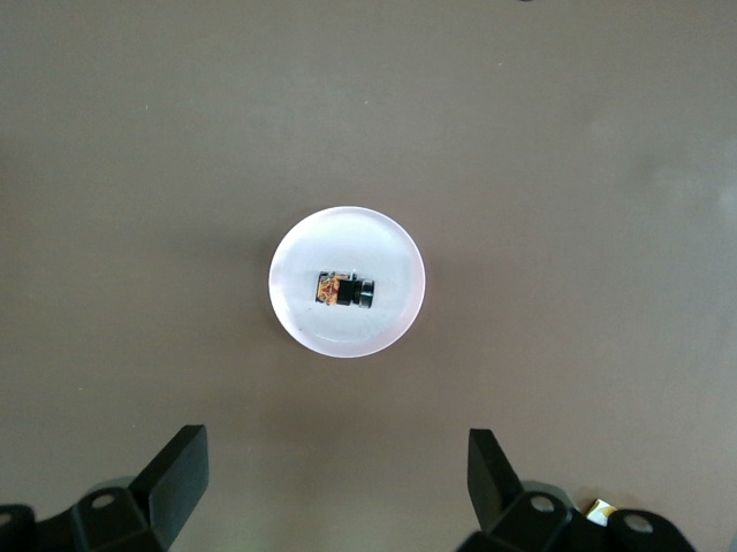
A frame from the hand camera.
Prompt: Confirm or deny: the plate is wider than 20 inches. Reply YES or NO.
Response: NO.

